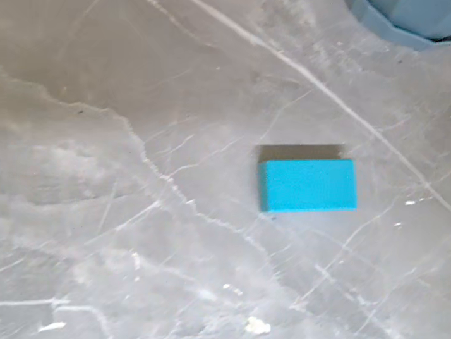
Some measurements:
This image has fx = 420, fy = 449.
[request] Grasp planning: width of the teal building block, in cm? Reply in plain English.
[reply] The teal building block: about 2.9cm.
